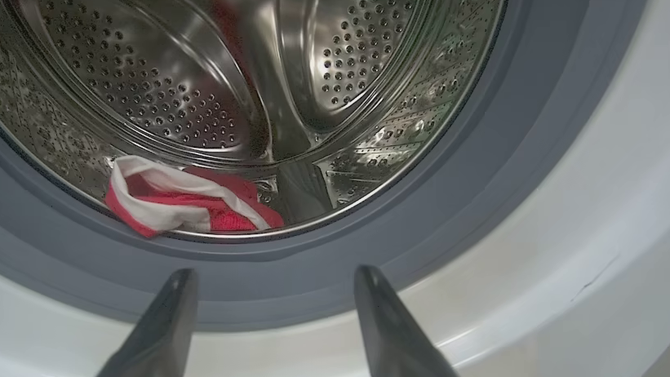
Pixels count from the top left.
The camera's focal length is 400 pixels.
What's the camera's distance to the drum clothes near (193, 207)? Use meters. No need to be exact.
Looks like 0.29 m.
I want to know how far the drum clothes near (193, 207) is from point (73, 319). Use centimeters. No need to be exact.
Looks like 11 cm.
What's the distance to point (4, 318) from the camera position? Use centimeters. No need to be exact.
That's 21 cm.
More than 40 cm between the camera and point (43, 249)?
no
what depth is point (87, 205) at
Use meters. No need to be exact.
Its depth is about 0.24 m.
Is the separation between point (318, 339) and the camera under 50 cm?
yes
